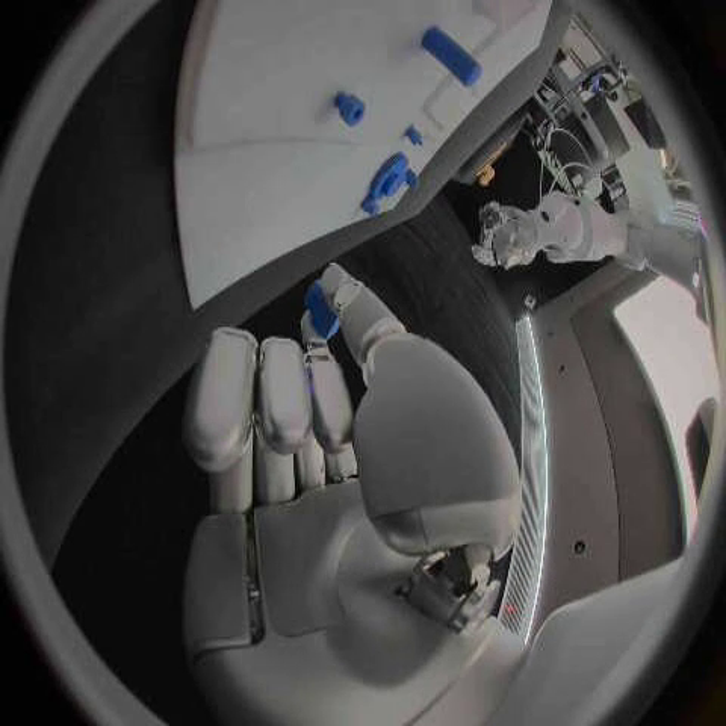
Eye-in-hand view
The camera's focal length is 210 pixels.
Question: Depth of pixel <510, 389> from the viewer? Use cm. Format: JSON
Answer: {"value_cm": 146.8}

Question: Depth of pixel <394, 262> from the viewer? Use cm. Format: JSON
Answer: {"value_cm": 108.4}

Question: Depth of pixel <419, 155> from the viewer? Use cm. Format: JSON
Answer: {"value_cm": 23.6}

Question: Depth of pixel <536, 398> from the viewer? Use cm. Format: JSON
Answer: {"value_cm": 140.6}

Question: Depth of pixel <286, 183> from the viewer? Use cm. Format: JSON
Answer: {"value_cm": 11.9}

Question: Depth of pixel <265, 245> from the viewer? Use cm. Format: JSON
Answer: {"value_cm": 15.8}

